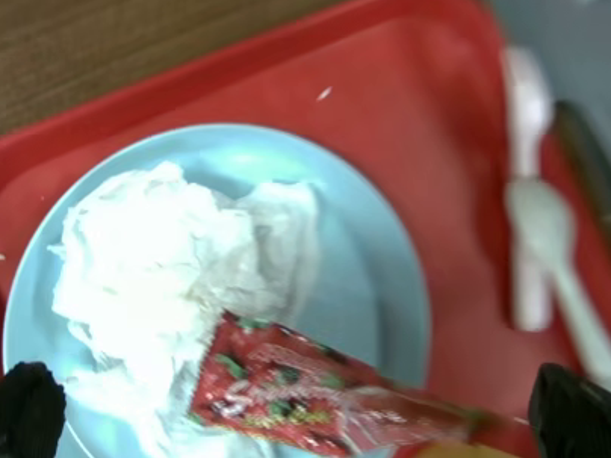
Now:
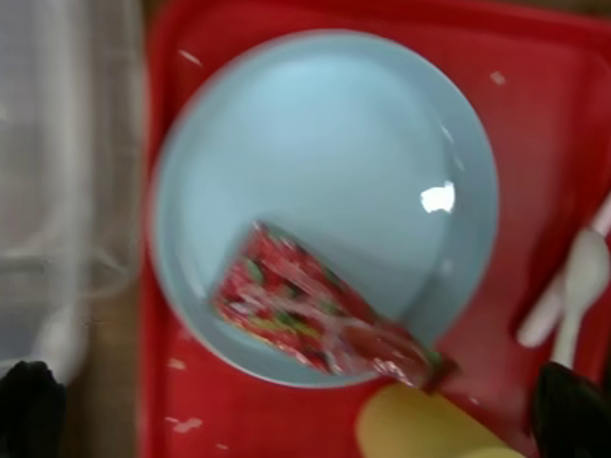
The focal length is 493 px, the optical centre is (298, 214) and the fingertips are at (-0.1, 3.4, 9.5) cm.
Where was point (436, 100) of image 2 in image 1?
[268, 151]
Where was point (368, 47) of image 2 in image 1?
[166, 143]
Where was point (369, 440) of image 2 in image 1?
out of view
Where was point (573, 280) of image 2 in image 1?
[534, 236]
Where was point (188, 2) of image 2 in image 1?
out of view
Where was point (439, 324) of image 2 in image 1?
[416, 349]
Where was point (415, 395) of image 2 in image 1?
[457, 454]
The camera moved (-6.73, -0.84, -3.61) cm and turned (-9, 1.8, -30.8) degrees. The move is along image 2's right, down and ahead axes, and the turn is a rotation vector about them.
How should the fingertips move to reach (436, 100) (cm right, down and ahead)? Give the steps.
Match in image 1: (268, 151)
Lens distortion: small
With the camera's turn undone = (268, 151) rotated by (9, -1.8, 30.8) degrees = (311, 63)
Shift in x = 311 - 436 = -125 px
Pixels from centre = 311 - 298 = 13 px
Depth = (focal length * move right - pixels from centre * move ahead) / shift = (493 * (-6.73) - 13 * (-3.61)) / (-125) = (-3317.89 - (-46.93)) / (-125) = -3270.96 / (-125) = 26.2 cm
Right of the camera = (x - centre x) * depth / focal length = (436 - 298) * 26.2 / 493 = 7.3 cm
Down from the camera = (y - centre y) * depth / focal length = (100 - 214) * 26.2 / 493 = -6.1 cm
Offset = (right, down, depth) - fingertips = (7.3, -6.1, 26.2) - (-0.1, 3.4, 9.5) = (7.4, -9.5, 16.7) cm
Between the fingers? no
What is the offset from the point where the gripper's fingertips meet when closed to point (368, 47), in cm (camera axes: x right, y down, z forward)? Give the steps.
Match in image 1: (166, 143)
Lens distortion: small
With the camera's turn undone = (166, 143) rotated by (9, -1.8, 30.8) degrees = (223, -2)
Shift in x = 223 - 368 = -145 px
Pixels from centre = 223 - 298 = -75 px
Depth = (focal length * move right - pixels from centre * move ahead) / shift = (493 * (-6.73) - (-75) * (-3.61)) / (-145) = (-3317.89 - 270.75) / (-145) = -3588.64 / (-145) = 24.7 cm
Right of the camera = (x - centre x) * depth / focal length = (368 - 298) * 24.7 / 493 = 3.5 cm
Down from the camera = (y - centre y) * depth / focal length = (47 - 214) * 24.7 / 493 = -8.4 cm
Offset = (right, down, depth) - fingertips = (3.5, -8.4, 24.7) - (-0.1, 3.4, 9.5) = (3.6, -11.8, 15.2) cm
Between the fingers? no
